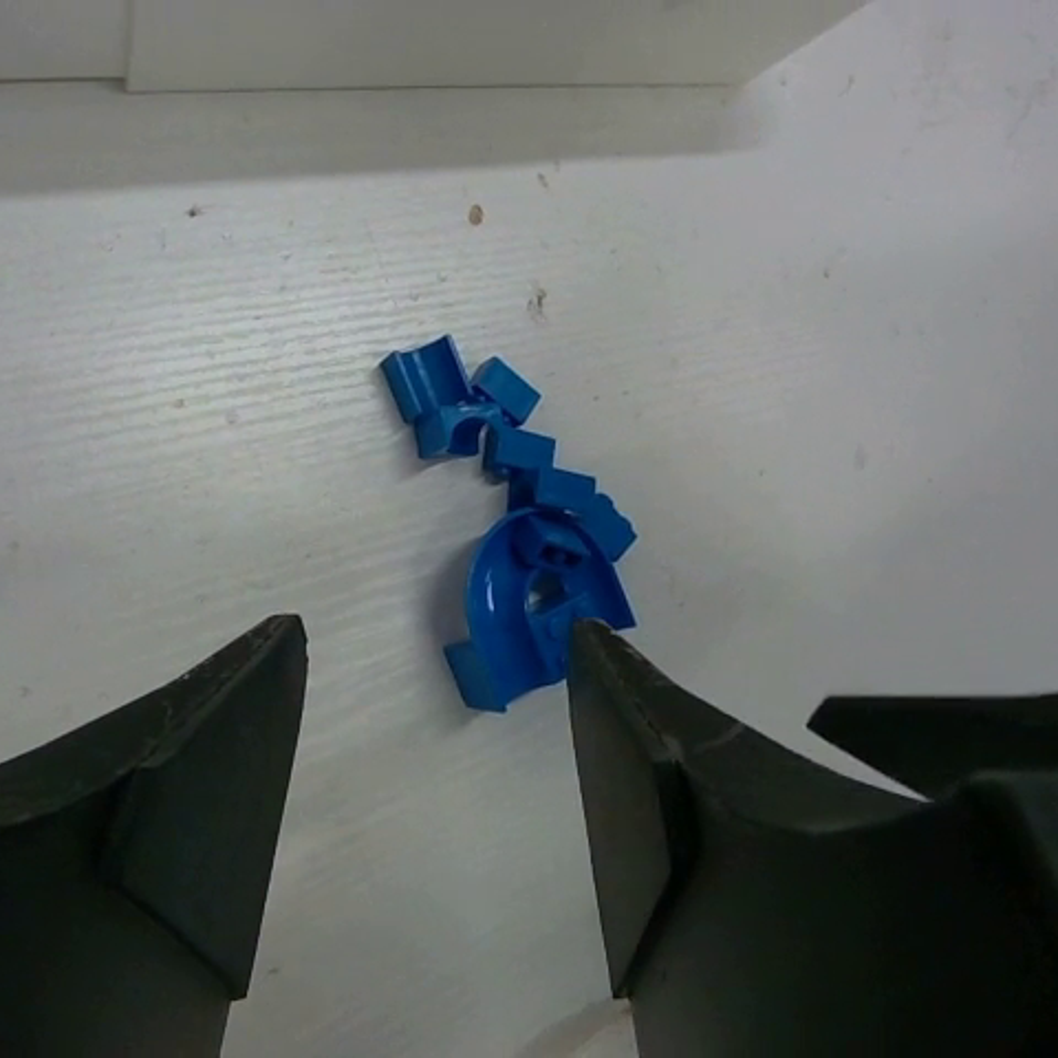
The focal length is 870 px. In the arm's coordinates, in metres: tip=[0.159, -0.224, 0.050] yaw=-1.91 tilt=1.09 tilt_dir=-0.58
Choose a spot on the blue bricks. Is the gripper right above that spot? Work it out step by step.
Blue bricks: at (530, 580)
Spot straight below the gripper: (361, 644)
Error right in the picture ≈ 0.035 m
Error up in the picture ≈ 0.015 m
Picture right, in the arm's axes = (cos(yaw), sin(yaw)) = (cos(-1.91), sin(-1.91)) = (-0.333, -0.943)
Picture up, in the arm's axes = (-sin(yaw), cos(yaw)) = (0.943, -0.333)
Move = error right × picture right + error up × picture up = 0.035 × (-0.333, -0.943) + 0.015 × (0.943, -0.333) = (0.002, -0.038) m
New position = tip + move = (0.159, -0.224) + (0.002, -0.038) = (0.161, -0.262) m
Length of the move = √(0.002² + (-0.038)²) = 0.038 m
Lined up (within 0.02 m)? 0.038 ≥ 0.02, so no
